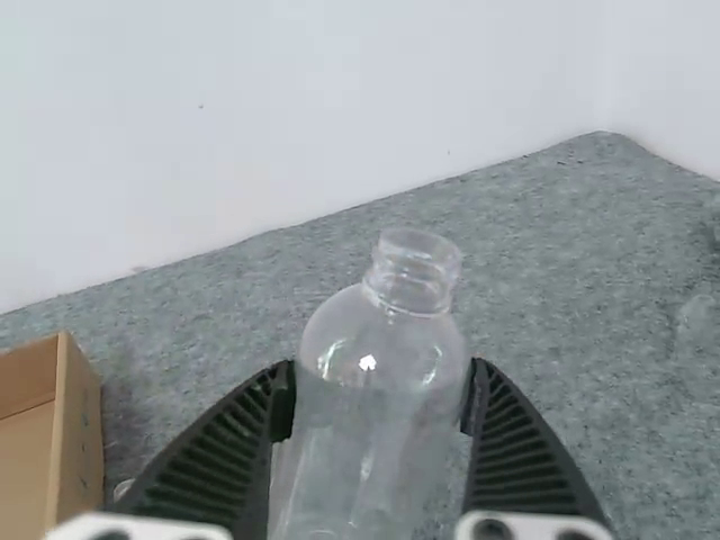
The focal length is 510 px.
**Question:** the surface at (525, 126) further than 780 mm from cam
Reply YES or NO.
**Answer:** NO

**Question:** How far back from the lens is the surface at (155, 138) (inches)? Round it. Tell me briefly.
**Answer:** The surface at (155, 138) is at a depth of 17 in.

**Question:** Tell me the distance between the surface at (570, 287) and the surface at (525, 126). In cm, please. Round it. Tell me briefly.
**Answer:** The straight-line distance between the surface at (570, 287) and the surface at (525, 126) is 24 cm.

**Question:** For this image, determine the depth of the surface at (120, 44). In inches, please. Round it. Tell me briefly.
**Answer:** From where the picture was taken, the surface at (120, 44) is about 15 in away.

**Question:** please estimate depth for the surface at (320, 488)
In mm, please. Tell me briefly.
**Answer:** Seen from the camera, the surface at (320, 488) lies at a depth of 138 mm.

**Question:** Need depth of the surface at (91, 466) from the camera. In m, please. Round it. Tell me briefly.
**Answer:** In this image, the depth of the surface at (91, 466) is roughly 0.29 m.

